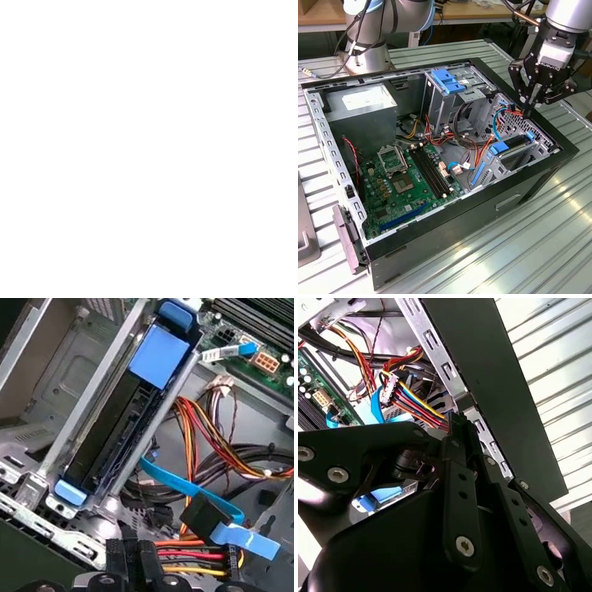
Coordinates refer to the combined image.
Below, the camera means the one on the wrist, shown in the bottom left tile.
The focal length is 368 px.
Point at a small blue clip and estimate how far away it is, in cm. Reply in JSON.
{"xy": [70, 491], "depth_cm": 18.6}
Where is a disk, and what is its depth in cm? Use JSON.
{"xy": [107, 435], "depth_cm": 19.2}
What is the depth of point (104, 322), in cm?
33.1
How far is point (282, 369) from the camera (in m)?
0.31
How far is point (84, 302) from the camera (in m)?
0.31
